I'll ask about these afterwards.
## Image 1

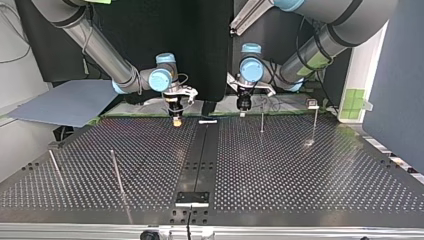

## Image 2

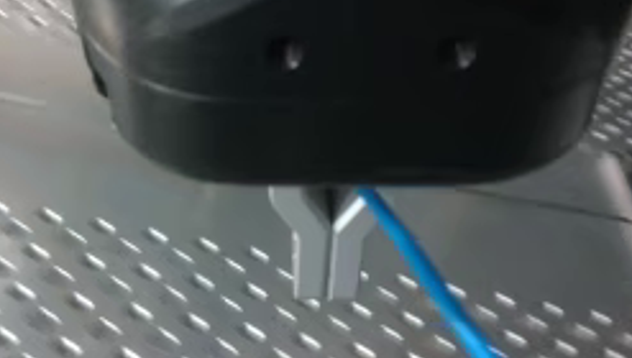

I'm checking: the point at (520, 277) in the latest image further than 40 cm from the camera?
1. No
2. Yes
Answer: 1. No
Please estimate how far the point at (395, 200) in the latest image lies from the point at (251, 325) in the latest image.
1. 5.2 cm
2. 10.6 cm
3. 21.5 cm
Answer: 2. 10.6 cm
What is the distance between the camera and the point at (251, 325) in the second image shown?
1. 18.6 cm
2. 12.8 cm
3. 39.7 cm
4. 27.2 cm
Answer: 4. 27.2 cm
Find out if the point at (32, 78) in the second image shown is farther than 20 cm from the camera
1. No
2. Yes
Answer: 2. Yes
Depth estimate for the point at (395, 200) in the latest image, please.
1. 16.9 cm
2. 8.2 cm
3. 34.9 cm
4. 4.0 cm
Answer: 3. 34.9 cm
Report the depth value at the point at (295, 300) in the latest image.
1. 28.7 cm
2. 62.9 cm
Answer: 1. 28.7 cm
